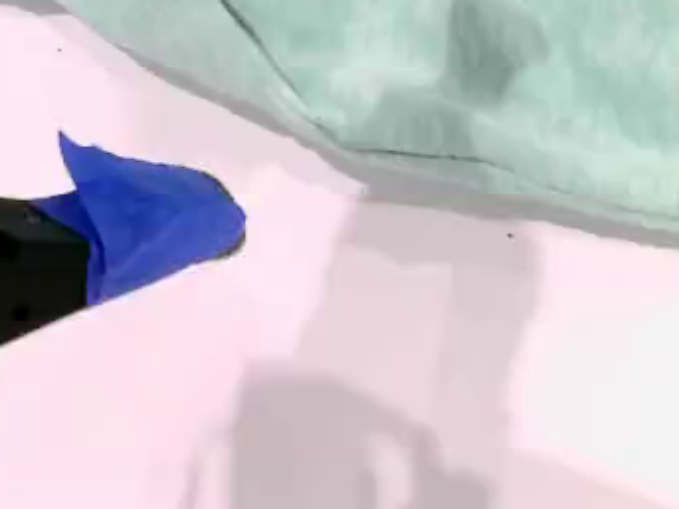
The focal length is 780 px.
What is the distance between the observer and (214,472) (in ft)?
0.616

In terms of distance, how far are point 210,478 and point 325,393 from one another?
0.131ft

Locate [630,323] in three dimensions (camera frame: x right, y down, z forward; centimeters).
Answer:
(5.1, 1.2, 14.2)

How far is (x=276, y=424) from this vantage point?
7.08 inches

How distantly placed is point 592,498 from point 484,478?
0.066 feet

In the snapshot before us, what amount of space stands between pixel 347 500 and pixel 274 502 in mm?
20

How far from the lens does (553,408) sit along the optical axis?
0.484 feet

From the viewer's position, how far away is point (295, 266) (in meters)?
0.179

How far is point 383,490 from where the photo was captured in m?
0.164

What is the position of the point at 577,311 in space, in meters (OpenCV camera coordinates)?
(0.043, 0.011, 0.147)

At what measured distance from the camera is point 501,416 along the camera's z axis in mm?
153

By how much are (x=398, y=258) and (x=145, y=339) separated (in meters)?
0.075

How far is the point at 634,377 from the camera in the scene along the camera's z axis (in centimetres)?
14.1

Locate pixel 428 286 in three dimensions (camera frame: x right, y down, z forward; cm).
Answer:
(1.8, 0.7, 16.2)

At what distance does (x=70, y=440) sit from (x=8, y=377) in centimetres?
3.1

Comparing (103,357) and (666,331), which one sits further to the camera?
(103,357)

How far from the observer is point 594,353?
145 mm

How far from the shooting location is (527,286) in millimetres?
152
